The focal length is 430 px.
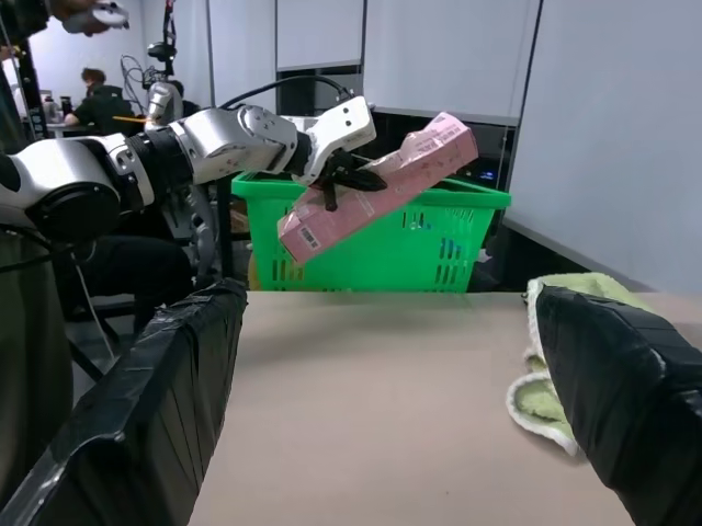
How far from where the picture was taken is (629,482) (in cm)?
6.8

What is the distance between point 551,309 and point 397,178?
43.9 cm

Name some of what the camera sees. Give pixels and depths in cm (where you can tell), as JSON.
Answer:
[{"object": "cloth", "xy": [544, 402], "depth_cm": 35.7}, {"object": "basket", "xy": [438, 240], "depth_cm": 59.4}, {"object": "person", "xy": [99, 103]}, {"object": "carton", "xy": [410, 175], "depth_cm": 51.8}, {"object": "table", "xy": [384, 416]}]

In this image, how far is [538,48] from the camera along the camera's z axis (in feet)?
3.55

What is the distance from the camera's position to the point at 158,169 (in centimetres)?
37.6

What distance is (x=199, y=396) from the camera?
0.07 metres

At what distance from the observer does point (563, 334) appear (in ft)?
0.29

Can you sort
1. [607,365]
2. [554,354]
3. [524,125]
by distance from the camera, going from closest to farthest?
[607,365] → [554,354] → [524,125]

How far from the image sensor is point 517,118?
1.15 meters

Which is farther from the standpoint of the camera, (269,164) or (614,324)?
(269,164)

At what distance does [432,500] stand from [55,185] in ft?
1.19

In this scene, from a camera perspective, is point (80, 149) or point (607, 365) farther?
point (80, 149)

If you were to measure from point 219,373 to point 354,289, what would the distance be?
1.775ft

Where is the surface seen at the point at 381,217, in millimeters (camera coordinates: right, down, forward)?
(43, -58, 539)

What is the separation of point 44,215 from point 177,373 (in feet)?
1.09

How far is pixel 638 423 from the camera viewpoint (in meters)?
0.07

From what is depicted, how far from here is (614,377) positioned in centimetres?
6.9

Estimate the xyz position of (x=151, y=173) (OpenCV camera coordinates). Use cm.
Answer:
(-17.2, -8.0, 37.4)
